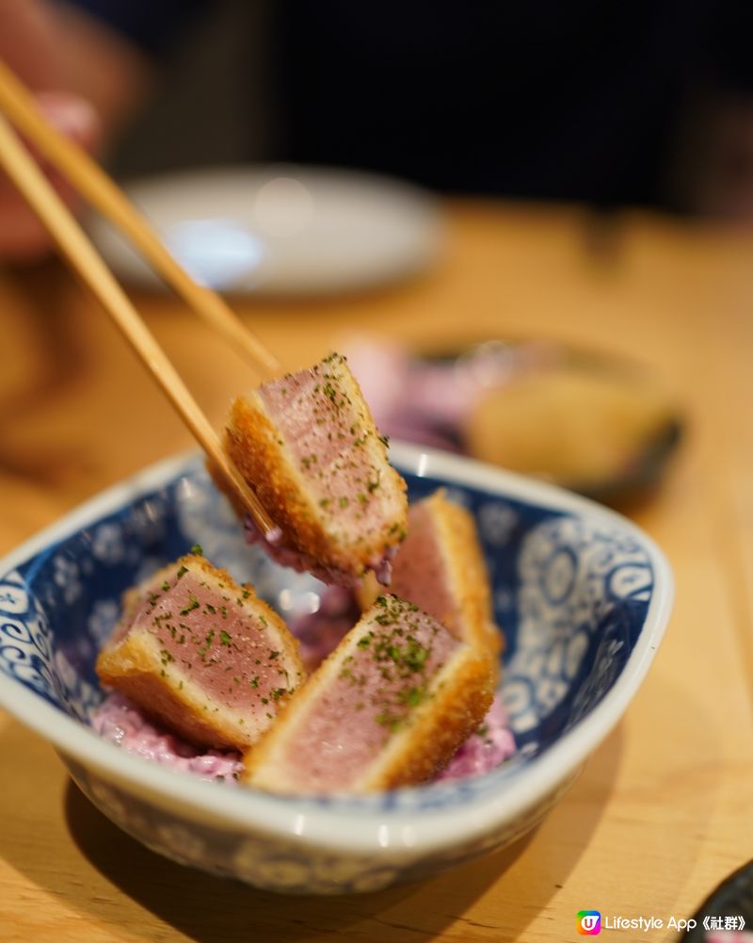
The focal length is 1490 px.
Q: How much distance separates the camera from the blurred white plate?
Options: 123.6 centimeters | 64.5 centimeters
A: 64.5 centimeters
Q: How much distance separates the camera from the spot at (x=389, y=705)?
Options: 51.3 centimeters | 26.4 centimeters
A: 26.4 centimeters
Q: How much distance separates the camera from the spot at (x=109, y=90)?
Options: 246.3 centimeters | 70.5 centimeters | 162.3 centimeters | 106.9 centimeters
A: 70.5 centimeters
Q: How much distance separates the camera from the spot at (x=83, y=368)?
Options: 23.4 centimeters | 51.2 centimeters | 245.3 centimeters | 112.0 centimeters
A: 51.2 centimeters
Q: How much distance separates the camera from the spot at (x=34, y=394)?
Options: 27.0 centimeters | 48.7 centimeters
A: 48.7 centimeters
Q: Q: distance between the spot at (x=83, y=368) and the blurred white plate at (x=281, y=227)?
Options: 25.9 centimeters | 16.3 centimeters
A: 16.3 centimeters
